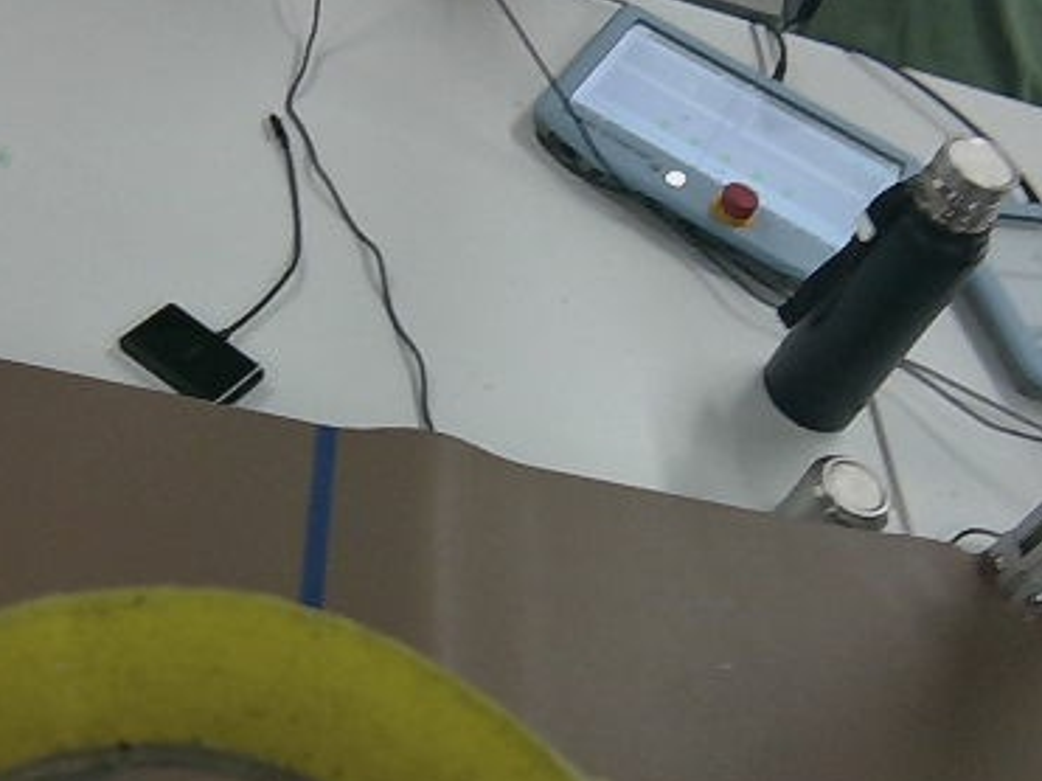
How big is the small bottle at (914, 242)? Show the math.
Actual size ≈ 22.2 cm
Edge pixels: (781, 407), (992, 148)
Apparent size = sqrt((992 - 781)^2 + (407 - 148)^2) = 334 px
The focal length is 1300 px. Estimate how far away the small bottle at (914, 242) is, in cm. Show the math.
Distance = focal length * actual size / apparent size = 1300 * 22.2 / 334 = 86.4 cm
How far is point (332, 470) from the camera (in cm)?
61.2
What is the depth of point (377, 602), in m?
0.574
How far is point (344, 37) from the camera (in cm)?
101.9
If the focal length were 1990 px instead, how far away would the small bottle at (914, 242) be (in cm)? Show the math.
Distance = focal length * actual size / apparent size = 1990 * 22.2 / 334 = 132.3 cm
